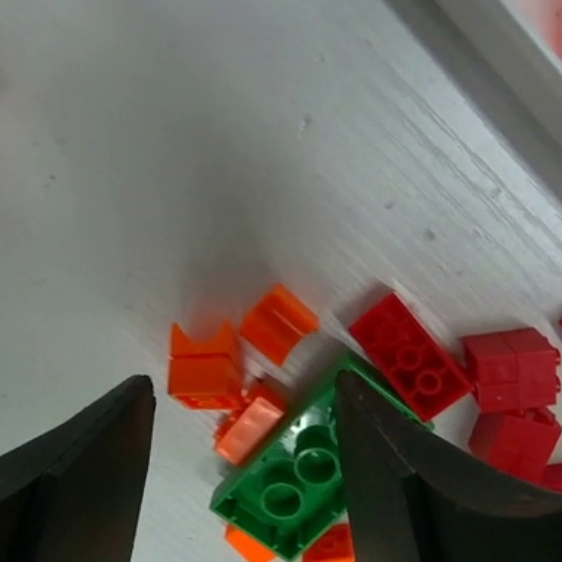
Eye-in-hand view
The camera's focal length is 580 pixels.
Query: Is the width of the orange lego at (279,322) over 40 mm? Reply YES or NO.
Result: NO.
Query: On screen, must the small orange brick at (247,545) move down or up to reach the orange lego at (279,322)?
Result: Up.
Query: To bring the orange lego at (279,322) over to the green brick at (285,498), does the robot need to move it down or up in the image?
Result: Down.
